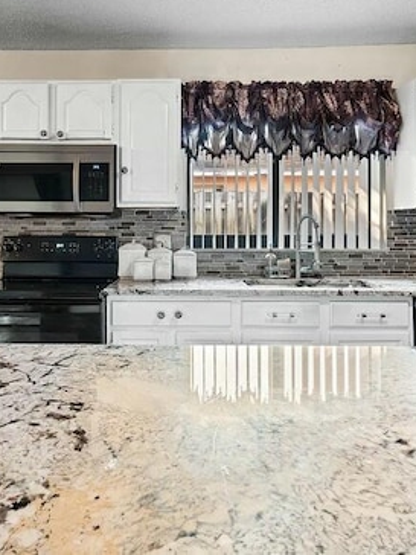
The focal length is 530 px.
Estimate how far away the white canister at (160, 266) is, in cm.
329.7
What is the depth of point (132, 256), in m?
3.421
